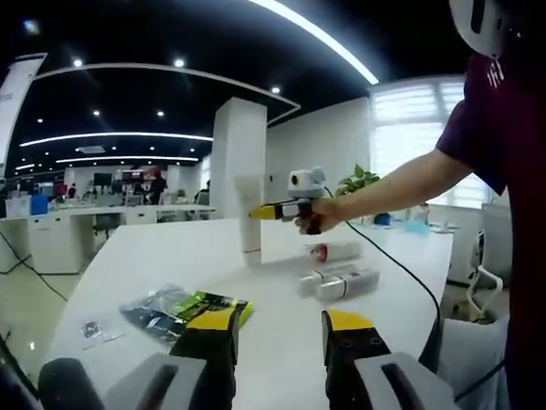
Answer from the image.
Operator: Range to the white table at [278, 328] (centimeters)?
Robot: 19
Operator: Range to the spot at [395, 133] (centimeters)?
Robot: 210
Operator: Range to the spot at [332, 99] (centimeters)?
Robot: 283
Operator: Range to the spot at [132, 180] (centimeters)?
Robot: 403
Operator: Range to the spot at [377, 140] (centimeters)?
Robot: 231
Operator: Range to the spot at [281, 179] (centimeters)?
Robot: 379
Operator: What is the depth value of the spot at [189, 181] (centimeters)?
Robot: 499
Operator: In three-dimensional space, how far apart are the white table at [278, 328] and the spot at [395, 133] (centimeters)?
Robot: 269
